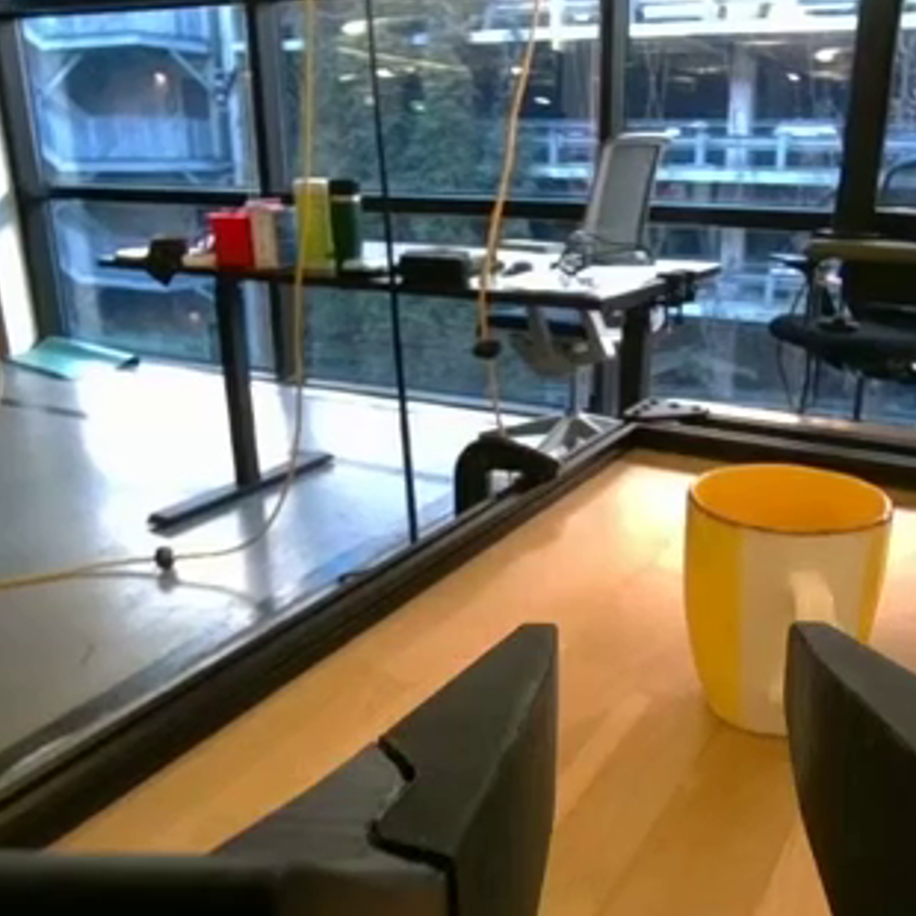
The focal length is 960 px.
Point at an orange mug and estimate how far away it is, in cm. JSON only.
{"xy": [787, 592], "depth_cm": 37.9}
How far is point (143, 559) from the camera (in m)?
2.65
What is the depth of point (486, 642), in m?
0.50
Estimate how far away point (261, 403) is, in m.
3.81
